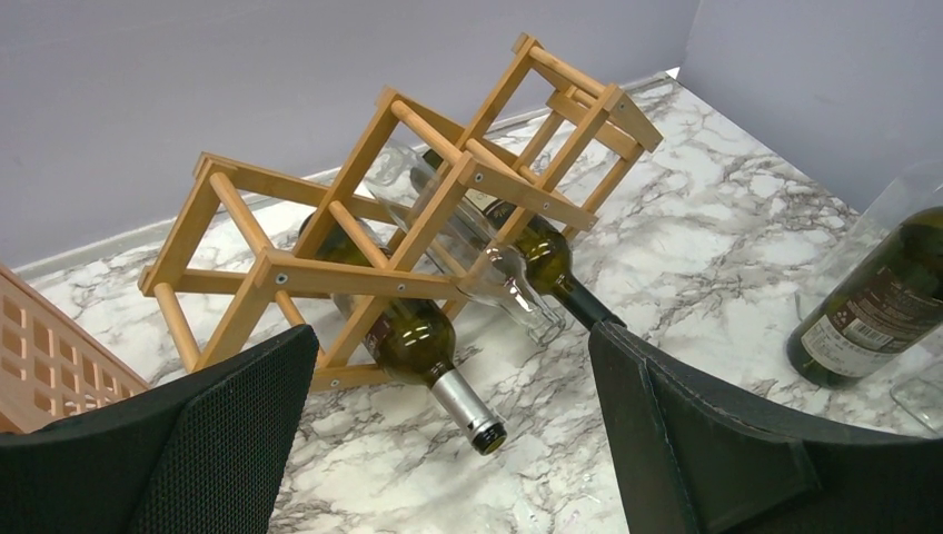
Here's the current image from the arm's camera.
remaining stroke from fingertips to the green bottle at (542, 244) ... 24.0 cm.
the wooden wine rack at (483, 167) separation from fingertips ... 21.7 cm.
required lateral move for the label at (859, 336) ... Right.
gap fingertips the wine bottle at (879, 312) ... 42.5 cm.
the label at (859, 336) forward separation from the gripper tips along the gripper's pointing direction ... 14.3 cm.
the green bottle at (542, 244) lateral offset from jaws ... Right: 7.3 cm.
